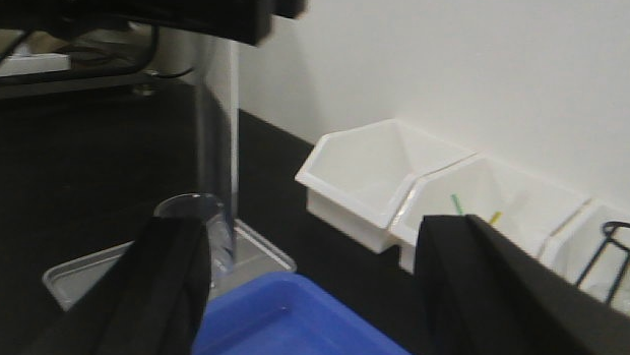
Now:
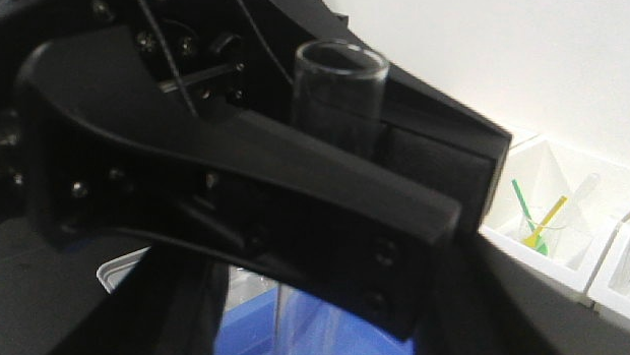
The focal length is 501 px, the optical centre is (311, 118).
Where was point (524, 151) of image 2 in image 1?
[465, 166]
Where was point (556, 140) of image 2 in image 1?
[494, 158]
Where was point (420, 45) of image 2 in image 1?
[372, 62]
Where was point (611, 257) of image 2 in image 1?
hidden
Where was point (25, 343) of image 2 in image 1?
out of view
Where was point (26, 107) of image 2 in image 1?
on the gripper
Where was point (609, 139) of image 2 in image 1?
[541, 159]
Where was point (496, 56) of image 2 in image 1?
[442, 76]
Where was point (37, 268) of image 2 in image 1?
out of view
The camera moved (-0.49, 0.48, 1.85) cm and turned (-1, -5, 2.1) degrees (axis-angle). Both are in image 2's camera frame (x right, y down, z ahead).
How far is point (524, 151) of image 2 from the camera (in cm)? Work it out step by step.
Same point in image 1: (465, 166)
Lens distortion: small
Corrected for the turn = (465, 166) rotated by (1, 5, -2.1) degrees = (516, 152)
Disparity in x = 516 - 524 = -8 px, too small to triangulate
Depth by eye ≈ 68.0 cm
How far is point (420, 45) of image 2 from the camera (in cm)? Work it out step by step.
Same point in image 1: (372, 62)
Lens distortion: small
Corrected for the turn = (372, 62) rotated by (1, 5, -2.1) degrees = (415, 49)
Disparity in x = 415 - 420 = -5 px, too small to triangulate
Depth by eye ≈ 84.5 cm
